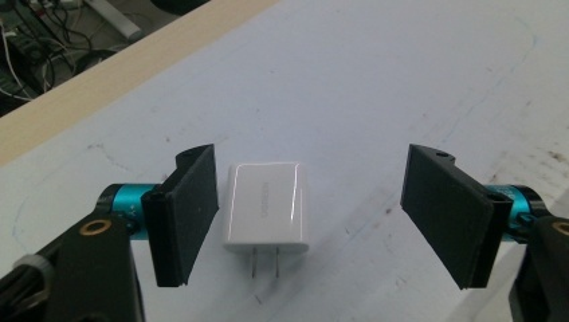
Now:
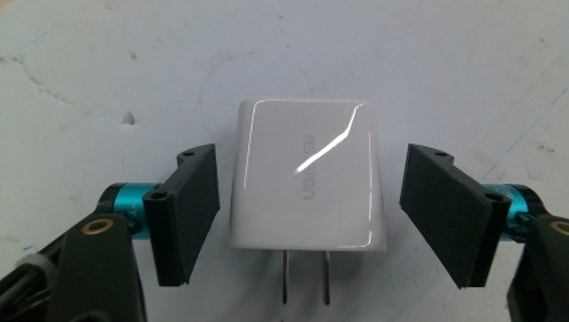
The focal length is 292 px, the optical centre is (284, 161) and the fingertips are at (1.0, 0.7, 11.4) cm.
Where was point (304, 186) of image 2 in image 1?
[262, 210]
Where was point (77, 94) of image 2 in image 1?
[133, 164]
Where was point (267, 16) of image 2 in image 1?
[249, 110]
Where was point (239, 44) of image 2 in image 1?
[232, 129]
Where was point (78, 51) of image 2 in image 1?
[134, 138]
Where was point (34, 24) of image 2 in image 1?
[109, 124]
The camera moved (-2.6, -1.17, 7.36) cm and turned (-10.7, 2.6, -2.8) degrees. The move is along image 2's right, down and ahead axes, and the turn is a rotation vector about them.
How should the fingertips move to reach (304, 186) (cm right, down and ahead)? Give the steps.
Same point in image 1: (262, 210)
Lens distortion: small
Corrected for the turn = (262, 210) rotated by (10.7, -2.6, 2.8) degrees = (248, 154)
Disparity in x = 248 - 304 = -56 px
Pixels from centre = 248 - 284 = -36 px
Depth = (focal length * move right - pixels from centre * move ahead) / disparity = (292 * (-2.6) - (-36) * 7.36) / (-56) = (-759.2 - (-264.96)) / (-56) = -494.24 / (-56) = 8.8 cm
Right of the camera = (x - centre x) * depth / focal length = (304 - 284) * 8.8 / 292 = 0.6 cm
Down from the camera = (y - centre y) * depth / focal length = (186 - 161) * 8.8 / 292 = 0.8 cm
From the fingertips = (right, down, depth) - fingertips = (0.6, 0.8, 8.8) - (1.0, 0.7, 11.4) = (-0.4, 0.1, -2.6) cm
Between the fingers? yes
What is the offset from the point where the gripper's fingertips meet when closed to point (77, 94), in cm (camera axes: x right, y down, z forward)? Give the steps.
Same point in image 1: (133, 164)
Lens distortion: small
Corrected for the turn = (133, 164) rotated by (10.7, -2.6, 2.8) degrees = (114, 100)
Disparity in x = 114 - 77 = 37 px
Pixels from centre = 114 - 284 = -170 px
Depth = (focal length * move right - pixels from centre * move ahead) / disparity = (292 * (-2.6) - (-170) * 7.36) / 37 = (-759.2 - (-1251.2)) / 37 = 492 / 37 = 13.3 cm
Right of the camera: about -9.6 cm
Down from the camera: about -3.1 cm
From the fingertips = (right, down, depth) - fingertips = (-9.6, -3.1, 13.3) - (1.0, 0.7, 11.4) = (-10.6, -3.8, 1.9) cm
Between the fingers? no
